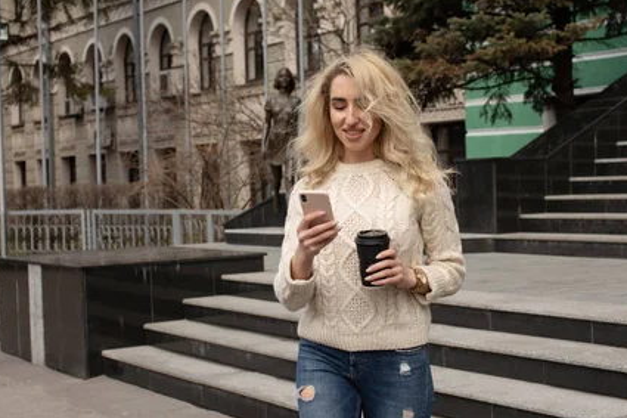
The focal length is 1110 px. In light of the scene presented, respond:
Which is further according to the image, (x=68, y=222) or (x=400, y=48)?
(x=68, y=222)

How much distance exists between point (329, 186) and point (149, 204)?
18.5 m

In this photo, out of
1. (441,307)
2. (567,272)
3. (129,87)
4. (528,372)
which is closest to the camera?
(528,372)

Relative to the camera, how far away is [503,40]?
12.8m

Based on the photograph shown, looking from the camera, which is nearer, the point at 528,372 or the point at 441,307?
the point at 528,372

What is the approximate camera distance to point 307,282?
3574mm

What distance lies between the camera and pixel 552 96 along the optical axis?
14919 millimetres

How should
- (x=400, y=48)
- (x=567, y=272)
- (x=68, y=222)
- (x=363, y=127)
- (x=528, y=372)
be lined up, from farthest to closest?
(x=68, y=222), (x=400, y=48), (x=567, y=272), (x=528, y=372), (x=363, y=127)

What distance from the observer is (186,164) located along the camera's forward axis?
21.7 m

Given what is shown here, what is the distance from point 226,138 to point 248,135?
1.76 m

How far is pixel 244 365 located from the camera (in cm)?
839

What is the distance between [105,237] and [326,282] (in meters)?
16.5

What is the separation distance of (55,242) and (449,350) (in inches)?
579

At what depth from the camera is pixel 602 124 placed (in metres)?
13.2

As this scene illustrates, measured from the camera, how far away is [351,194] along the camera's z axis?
369 centimetres

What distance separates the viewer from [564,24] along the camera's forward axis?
1403cm

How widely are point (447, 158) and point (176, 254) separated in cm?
1250

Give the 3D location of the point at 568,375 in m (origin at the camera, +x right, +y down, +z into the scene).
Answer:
(1.43, 0.93, 6.18)

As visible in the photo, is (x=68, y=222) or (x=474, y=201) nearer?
(x=474, y=201)

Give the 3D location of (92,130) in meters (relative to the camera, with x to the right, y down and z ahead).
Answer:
(-7.51, -2.65, 38.06)

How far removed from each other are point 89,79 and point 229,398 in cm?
3136

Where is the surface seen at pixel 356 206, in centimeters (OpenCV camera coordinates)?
(14, -1, 366)

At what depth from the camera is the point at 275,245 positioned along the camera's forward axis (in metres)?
14.7
